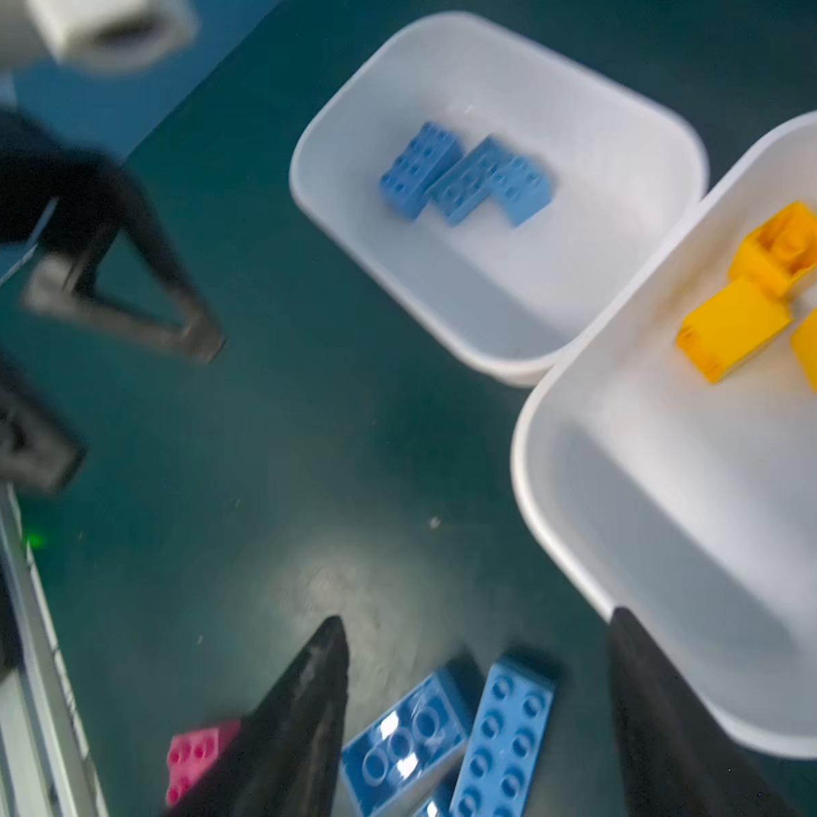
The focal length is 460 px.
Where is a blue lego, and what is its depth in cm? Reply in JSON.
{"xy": [493, 784], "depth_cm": 21.4}
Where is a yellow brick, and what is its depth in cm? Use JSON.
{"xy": [734, 325], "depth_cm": 23.1}
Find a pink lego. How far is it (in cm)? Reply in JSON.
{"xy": [194, 750], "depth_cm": 25.3}
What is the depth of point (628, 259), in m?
0.29
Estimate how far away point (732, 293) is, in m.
0.23
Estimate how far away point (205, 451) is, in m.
0.34
